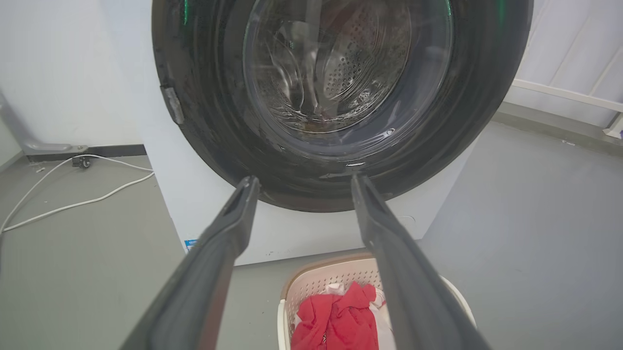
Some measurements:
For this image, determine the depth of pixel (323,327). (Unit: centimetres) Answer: 42.5 centimetres
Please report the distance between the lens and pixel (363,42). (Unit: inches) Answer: 14.4 inches
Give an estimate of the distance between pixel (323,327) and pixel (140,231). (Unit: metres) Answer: 0.589 metres
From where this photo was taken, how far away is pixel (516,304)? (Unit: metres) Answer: 0.560 metres
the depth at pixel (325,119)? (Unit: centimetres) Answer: 43.2 centimetres
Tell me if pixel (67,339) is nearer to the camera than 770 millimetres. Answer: Yes
